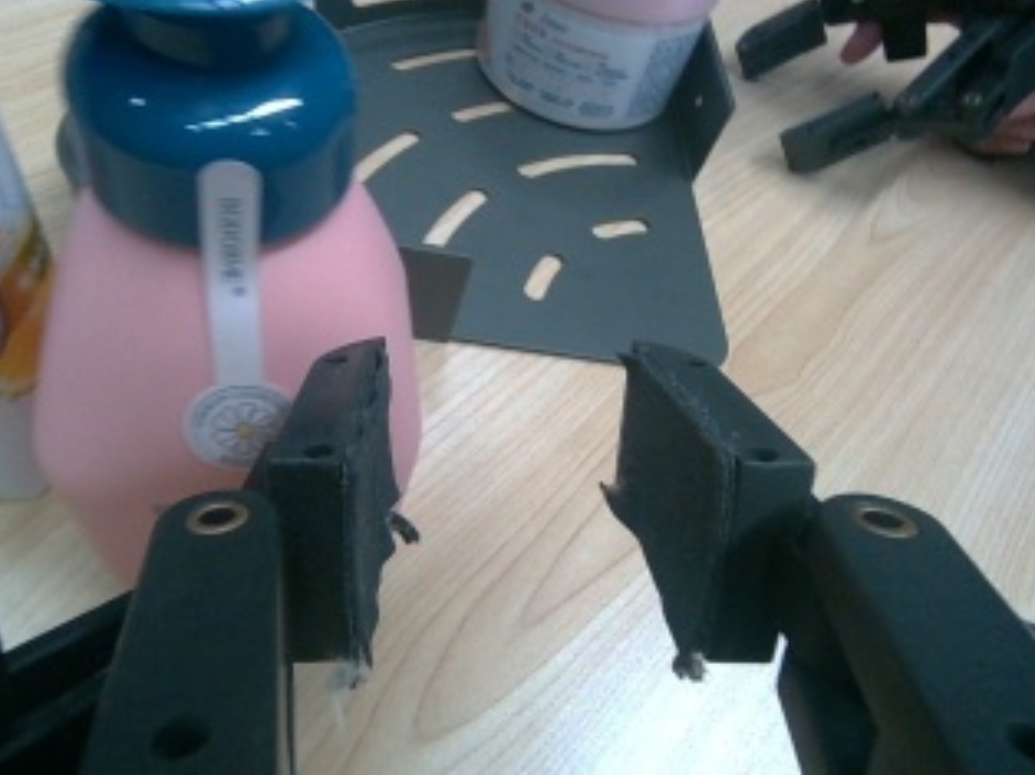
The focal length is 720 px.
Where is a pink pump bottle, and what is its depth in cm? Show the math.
Pixel: (585, 41)
Edge pixels: (482, 57), (687, 57)
Apparent size = 687 − 482 = 205 px
Real size ≈ 8.5 cm
Depth = focal length × real size ÷ apparent size = 720 × 8.5 ÷ 205 = 29.9 cm
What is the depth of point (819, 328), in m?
0.270
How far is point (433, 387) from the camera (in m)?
0.226
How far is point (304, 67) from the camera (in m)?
0.091
